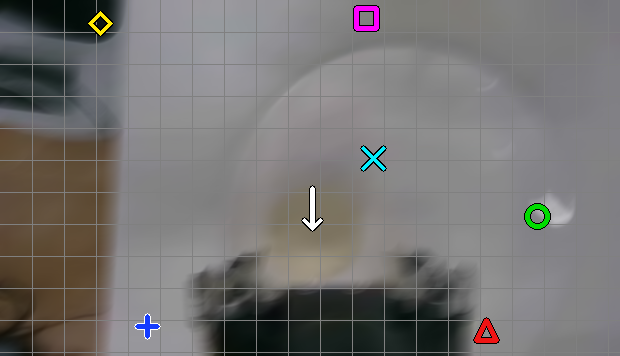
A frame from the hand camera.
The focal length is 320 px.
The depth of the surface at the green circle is 0.30 m.
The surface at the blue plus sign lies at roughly 0.27 m from the camera.
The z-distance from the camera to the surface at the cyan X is 0.28 m.
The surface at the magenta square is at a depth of 0.28 m.
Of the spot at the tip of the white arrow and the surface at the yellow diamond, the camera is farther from the surface at the yellow diamond.
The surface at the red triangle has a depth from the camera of 0.30 m.
